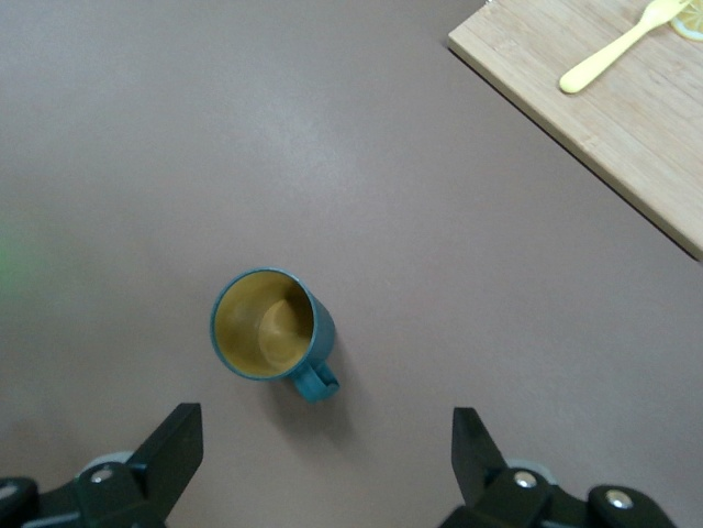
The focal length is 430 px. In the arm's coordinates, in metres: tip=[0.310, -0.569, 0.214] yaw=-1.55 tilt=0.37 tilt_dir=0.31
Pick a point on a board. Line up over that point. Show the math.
Board: pixel (615, 121)
Spot straight below the gripper: (373, 404)
Gap right in the picture ≈ 0.239 m
Gap up in the picture ≈ 0.253 m
Picture right, in the arm's axes = (cos(yaw), sin(yaw)) = (cos(-1.55), sin(-1.55)) = (0.021, -1.000)
Picture up, in the arm's axes = (-sin(yaw), cos(yaw)) = (1.000, 0.021)
Move = gap right · picture right + gap up · picture up = 0.239 · (0.021, -1.000) + 0.253 · (1.000, 0.021) = (0.258, -0.234) m
Target = tip + move = (0.310, -0.569) + (0.258, -0.234) = (0.568, -0.803) m
Distance to move = √(0.258² + (-0.234)²) = 0.348 m
Lined up before moving (within 0.02 m)? 0.348 ≥ 0.02, so no
